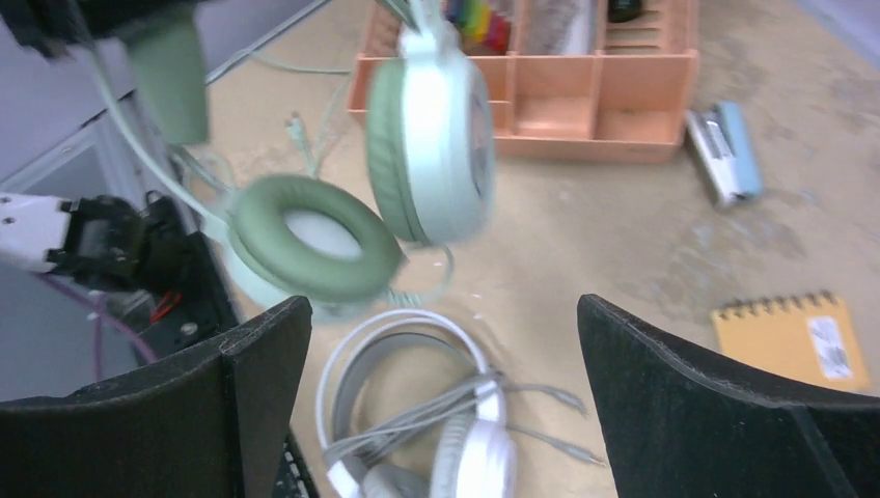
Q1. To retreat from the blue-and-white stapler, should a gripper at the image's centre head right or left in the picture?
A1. Left.

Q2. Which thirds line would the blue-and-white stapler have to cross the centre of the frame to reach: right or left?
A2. Left.

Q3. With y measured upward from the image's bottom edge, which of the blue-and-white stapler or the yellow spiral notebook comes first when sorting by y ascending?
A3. The yellow spiral notebook.

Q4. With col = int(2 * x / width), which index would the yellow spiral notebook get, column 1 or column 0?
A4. Column 1.

